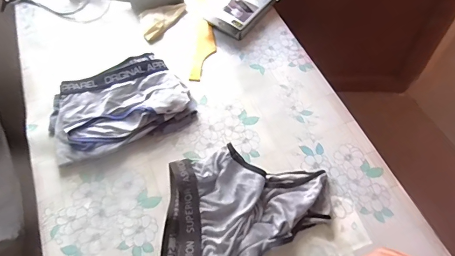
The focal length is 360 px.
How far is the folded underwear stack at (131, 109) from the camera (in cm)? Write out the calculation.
Opposite edges: (49, 134), (186, 85)
Actual span ~ 28.1 cm
Span in the image = sqrt((186 - 49)**2 + (134 - 85)**2) = 145 px
Depth = focal length * actual span / span in the image = 360 * 28.1 / 145 = 69.8 cm
